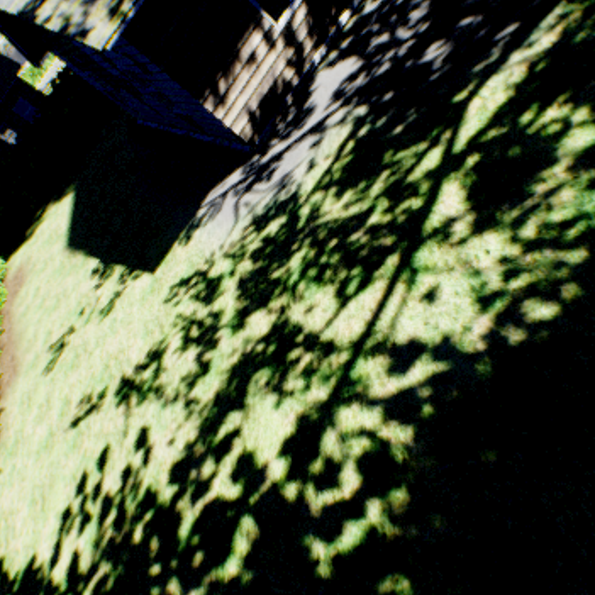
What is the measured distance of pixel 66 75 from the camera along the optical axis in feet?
82.0

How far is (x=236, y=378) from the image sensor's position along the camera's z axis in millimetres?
7985

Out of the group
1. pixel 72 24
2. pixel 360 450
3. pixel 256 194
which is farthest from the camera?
pixel 256 194

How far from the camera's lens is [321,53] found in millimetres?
11007

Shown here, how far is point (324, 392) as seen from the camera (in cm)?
657

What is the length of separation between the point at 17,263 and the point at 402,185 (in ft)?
67.8

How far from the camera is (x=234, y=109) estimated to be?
35.0 ft

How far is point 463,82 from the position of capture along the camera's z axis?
7508 mm

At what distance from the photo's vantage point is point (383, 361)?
242 inches

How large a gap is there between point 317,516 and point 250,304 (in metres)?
3.77

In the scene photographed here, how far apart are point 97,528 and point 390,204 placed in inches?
267

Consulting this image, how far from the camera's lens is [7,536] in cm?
1093

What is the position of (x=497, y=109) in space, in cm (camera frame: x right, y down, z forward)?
(253, -237, 677)

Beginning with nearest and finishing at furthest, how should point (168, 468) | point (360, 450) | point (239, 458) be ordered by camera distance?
1. point (360, 450)
2. point (239, 458)
3. point (168, 468)

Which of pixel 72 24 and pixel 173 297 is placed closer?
pixel 72 24

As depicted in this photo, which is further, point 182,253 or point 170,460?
point 182,253

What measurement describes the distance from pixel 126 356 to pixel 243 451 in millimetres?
4852

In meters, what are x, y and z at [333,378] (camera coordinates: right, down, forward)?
(0.43, 0.98, 6.58)

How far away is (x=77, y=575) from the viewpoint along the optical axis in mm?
8497

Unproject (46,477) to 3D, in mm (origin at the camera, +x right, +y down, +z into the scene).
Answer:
(-5011, 3590, 10967)

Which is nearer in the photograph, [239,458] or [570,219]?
[570,219]

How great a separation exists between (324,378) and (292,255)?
249 cm

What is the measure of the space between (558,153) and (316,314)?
350 cm
